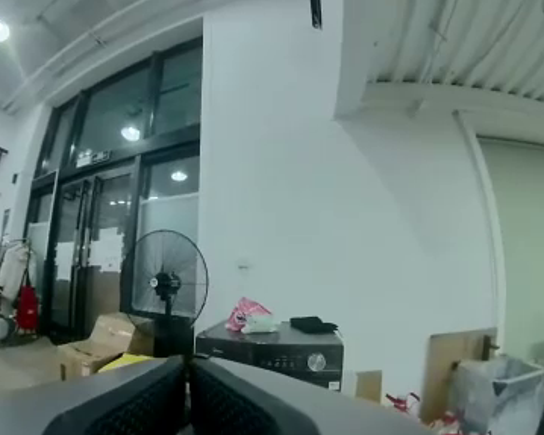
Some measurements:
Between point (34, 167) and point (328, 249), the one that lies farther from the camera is point (34, 167).
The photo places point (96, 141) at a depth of 2.8m.
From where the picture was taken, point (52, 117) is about 3.1m away.
